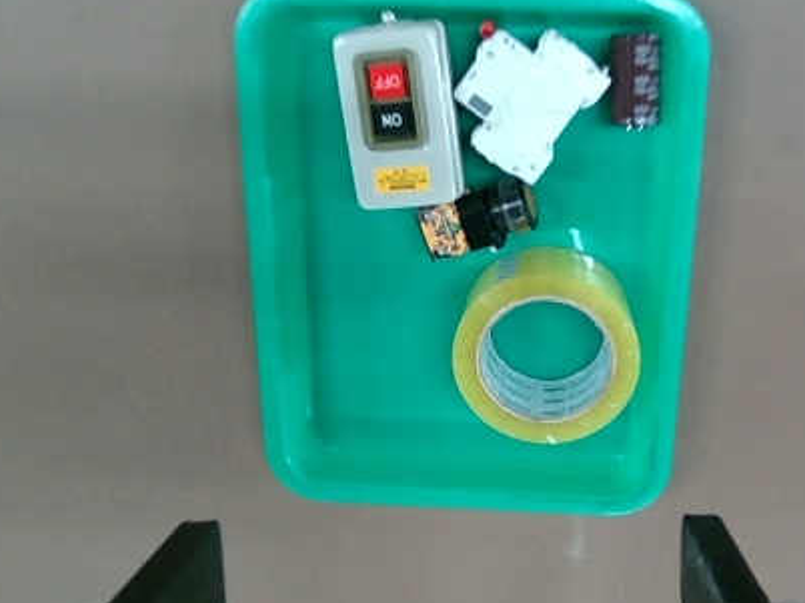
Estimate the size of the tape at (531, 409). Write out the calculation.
True size ≈ 11.7 cm
Opposite edges: (546, 249), (546, 441)
Apparent size = 441 − 249 = 192 px
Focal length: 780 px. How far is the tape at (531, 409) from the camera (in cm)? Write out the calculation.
Distance = focal length × true size ÷ apparent size = 780 × 11.7 ÷ 192 = 47.5 cm
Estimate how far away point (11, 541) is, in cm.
57.6
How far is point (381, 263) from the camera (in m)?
0.494
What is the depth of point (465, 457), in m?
0.532
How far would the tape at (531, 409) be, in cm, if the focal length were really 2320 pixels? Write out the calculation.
Distance = focal length × true size ÷ apparent size = 2320 × 11.7 ÷ 192 = 141.4 cm
